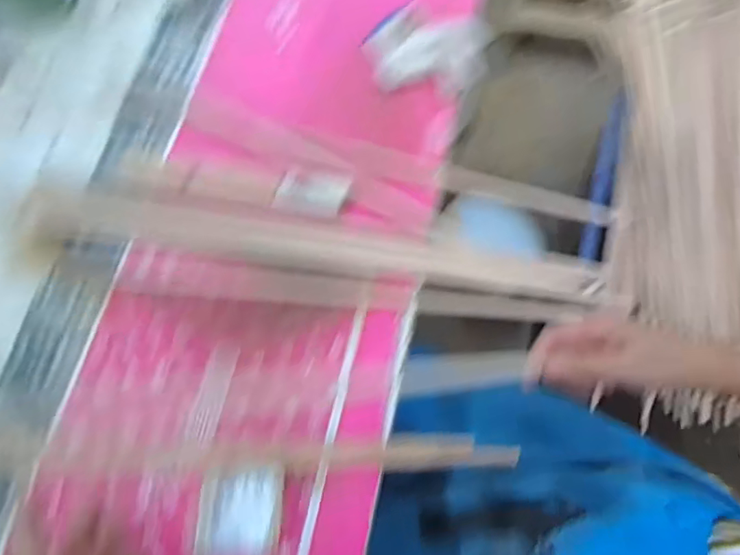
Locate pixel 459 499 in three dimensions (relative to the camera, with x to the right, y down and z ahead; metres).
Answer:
(0.096, 0.233, 0.544)

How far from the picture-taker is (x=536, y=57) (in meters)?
1.31

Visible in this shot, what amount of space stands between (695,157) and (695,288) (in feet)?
0.74

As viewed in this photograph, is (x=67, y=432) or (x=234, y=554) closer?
(x=234, y=554)

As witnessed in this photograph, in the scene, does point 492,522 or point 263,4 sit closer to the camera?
point 492,522

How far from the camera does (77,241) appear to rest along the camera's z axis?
2.182ft

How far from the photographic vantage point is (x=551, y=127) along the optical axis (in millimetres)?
1185

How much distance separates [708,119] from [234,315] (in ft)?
2.53

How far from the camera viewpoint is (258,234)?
0.62 m

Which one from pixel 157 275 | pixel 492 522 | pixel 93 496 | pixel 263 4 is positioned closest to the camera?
pixel 492 522

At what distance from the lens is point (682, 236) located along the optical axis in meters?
0.71

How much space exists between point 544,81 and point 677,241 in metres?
0.69

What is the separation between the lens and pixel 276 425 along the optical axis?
55.3 centimetres

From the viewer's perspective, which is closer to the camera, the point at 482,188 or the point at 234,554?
the point at 234,554

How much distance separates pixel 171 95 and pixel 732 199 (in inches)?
32.01

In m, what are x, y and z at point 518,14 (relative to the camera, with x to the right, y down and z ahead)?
(0.404, -0.710, 1.343)

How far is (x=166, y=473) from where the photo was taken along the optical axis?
0.56 metres

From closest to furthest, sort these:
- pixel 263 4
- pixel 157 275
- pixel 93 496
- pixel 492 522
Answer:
pixel 492 522 < pixel 93 496 < pixel 157 275 < pixel 263 4

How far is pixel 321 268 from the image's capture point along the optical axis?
1.945ft

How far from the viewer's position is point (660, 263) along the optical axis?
2.364 feet

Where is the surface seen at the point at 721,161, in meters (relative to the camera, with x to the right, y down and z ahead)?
(0.548, -0.181, 0.743)

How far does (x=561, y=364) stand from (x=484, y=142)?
92.1cm

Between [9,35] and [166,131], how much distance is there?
0.29m
